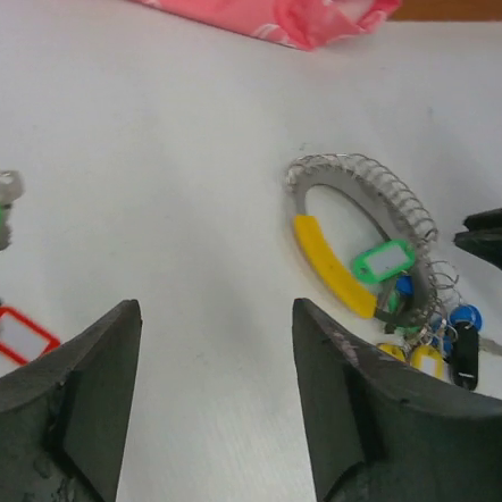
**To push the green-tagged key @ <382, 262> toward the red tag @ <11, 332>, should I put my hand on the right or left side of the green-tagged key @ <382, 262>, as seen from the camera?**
right

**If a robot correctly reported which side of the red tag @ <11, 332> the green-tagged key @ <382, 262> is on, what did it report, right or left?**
right

